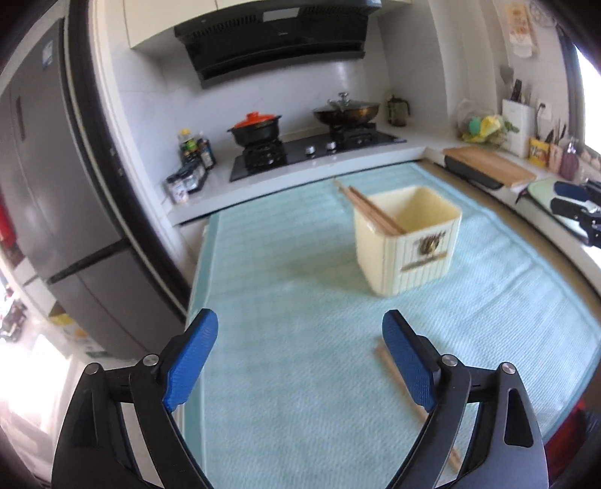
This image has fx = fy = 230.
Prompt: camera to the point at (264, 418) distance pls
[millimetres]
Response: 252

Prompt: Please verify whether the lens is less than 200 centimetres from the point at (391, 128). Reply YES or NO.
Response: YES

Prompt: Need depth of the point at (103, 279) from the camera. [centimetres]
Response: 75.9

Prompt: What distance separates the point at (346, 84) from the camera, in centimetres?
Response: 107.3

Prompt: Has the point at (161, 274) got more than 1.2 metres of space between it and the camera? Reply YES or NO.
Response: NO

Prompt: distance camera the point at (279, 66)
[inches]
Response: 35.7

